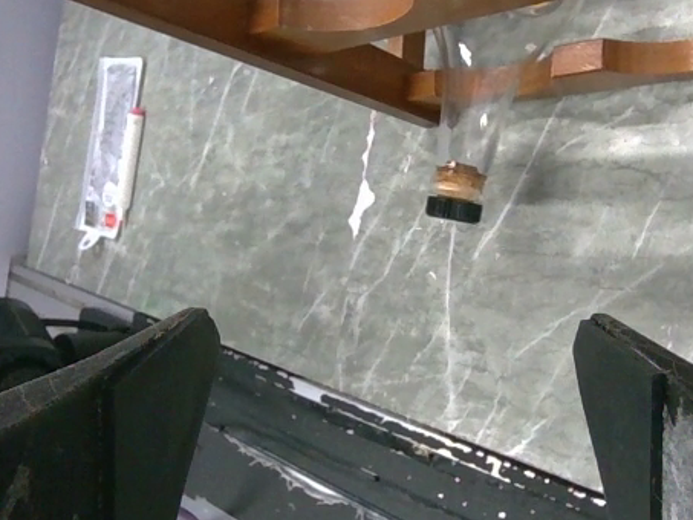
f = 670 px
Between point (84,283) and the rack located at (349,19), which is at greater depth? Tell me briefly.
Point (84,283) is the more distant one.

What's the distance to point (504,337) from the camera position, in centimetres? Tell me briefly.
Close to 36.3 cm.

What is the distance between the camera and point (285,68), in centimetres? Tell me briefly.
It's 31.1 cm away.

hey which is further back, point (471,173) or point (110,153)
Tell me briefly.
I think point (110,153).

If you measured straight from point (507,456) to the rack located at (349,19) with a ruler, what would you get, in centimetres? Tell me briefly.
Around 24.0 cm, point to point.

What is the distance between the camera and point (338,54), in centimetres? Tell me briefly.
That's 33.2 cm.

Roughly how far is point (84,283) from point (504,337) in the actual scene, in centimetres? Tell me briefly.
I get 48.5 cm.

